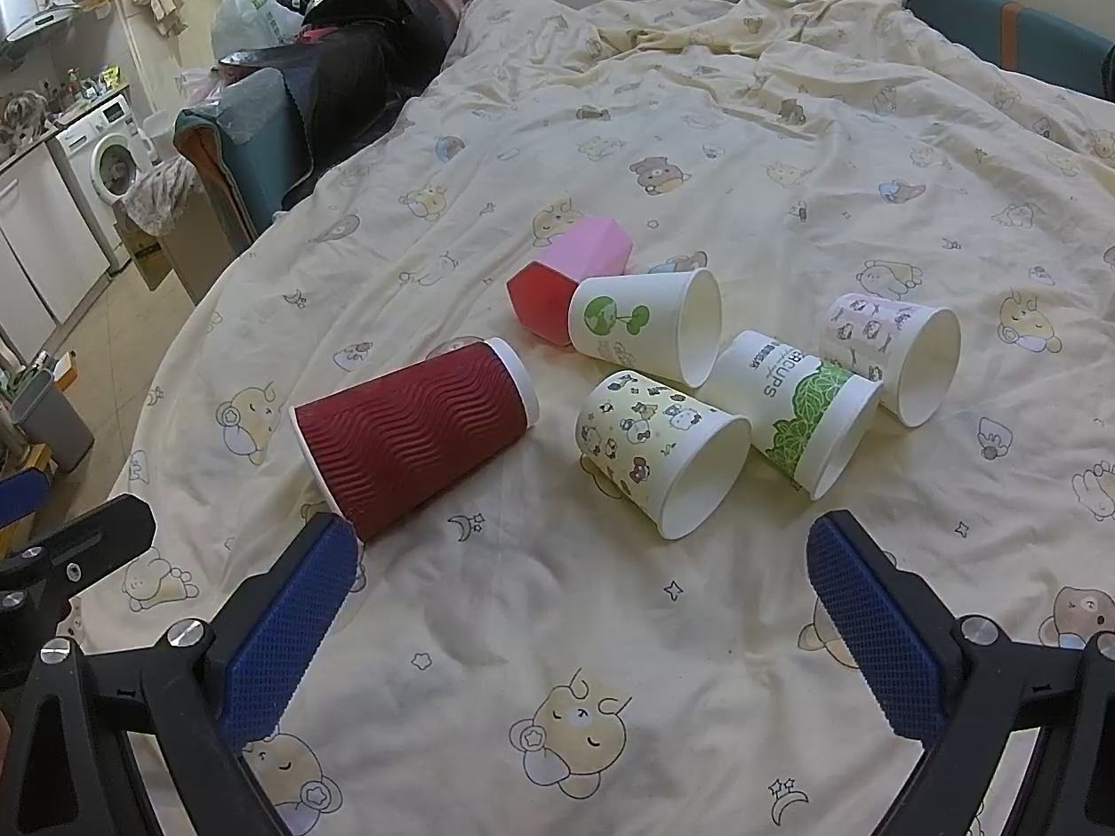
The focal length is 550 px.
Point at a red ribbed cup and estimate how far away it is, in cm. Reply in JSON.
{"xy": [389, 442], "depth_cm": 26.0}
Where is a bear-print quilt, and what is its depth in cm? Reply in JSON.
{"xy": [547, 711], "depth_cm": 20.0}
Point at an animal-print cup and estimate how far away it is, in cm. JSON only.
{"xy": [902, 345], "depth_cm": 25.1}
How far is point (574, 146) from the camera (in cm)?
61.5
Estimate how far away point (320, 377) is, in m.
0.380
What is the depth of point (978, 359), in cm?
30.1
